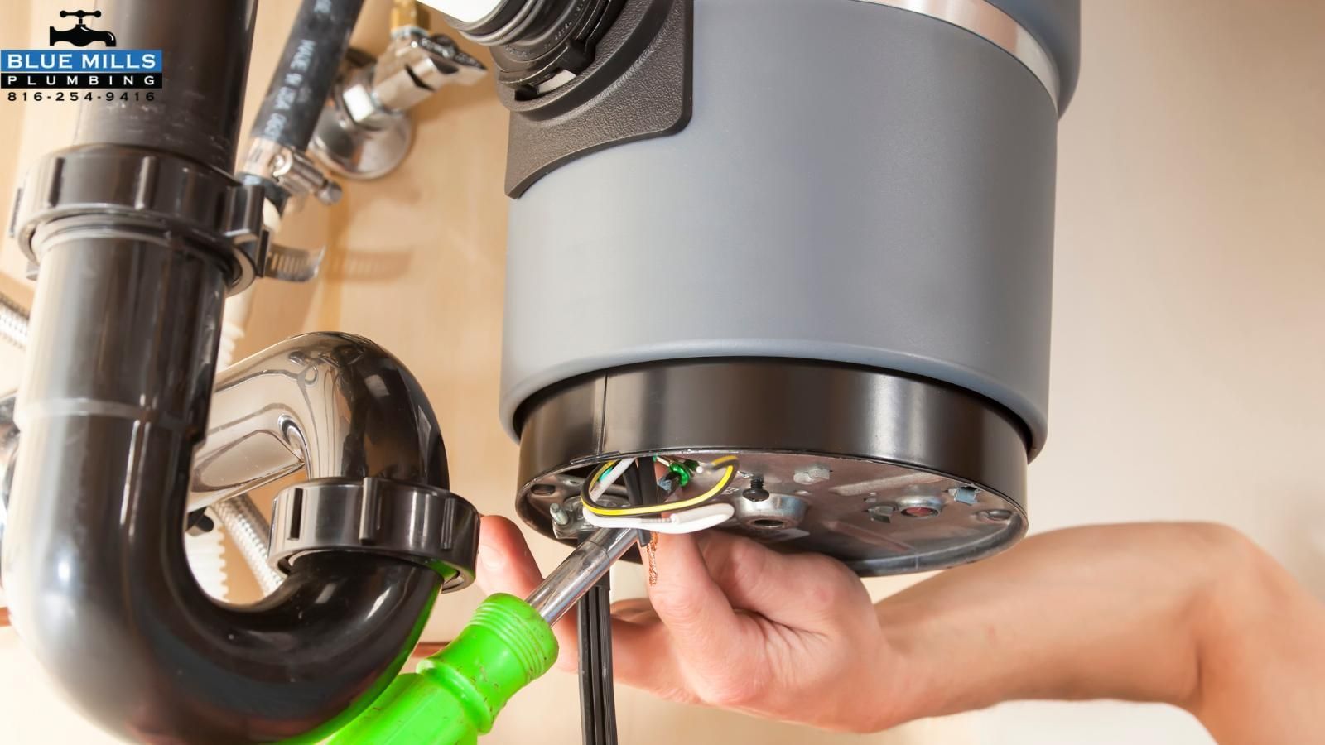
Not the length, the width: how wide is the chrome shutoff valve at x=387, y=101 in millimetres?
Roughly 53 millimetres.
